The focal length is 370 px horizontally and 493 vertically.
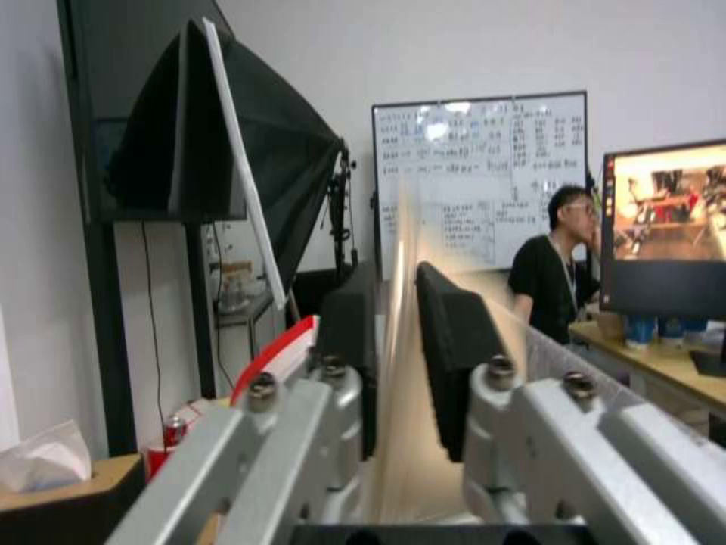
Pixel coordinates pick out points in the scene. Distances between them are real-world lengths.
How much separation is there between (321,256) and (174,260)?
150.1 centimetres

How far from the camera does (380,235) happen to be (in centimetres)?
236.1

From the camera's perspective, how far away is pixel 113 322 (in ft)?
2.56

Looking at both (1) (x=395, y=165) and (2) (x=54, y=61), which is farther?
(1) (x=395, y=165)

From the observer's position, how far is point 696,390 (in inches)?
36.19

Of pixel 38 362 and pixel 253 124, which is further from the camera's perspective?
pixel 253 124

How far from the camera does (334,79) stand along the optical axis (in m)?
2.42

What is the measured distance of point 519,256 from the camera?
5.959ft

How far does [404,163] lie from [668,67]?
1775 mm

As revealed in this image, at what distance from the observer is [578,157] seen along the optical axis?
2.35 m

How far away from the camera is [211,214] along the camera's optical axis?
1.12 m

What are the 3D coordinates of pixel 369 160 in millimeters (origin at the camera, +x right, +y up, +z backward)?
(60, 555, -2438)

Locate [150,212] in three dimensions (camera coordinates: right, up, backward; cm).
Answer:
(-45.8, 9.7, -79.9)

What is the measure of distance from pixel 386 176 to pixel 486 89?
80.4 centimetres

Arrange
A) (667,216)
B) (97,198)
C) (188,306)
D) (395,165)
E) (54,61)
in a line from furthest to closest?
(395,165) > (188,306) > (667,216) > (54,61) > (97,198)

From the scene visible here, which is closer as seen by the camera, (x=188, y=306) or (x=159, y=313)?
(x=159, y=313)

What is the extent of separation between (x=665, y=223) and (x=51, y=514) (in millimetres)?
1474

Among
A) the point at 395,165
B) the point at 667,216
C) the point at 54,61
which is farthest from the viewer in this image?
the point at 395,165

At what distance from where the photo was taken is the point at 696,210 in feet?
3.24

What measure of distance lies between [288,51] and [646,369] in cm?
229.9

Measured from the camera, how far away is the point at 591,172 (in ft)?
7.82

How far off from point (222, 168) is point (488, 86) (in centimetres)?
187.3

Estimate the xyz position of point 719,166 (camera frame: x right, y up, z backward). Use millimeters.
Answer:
(938, 205, -942)
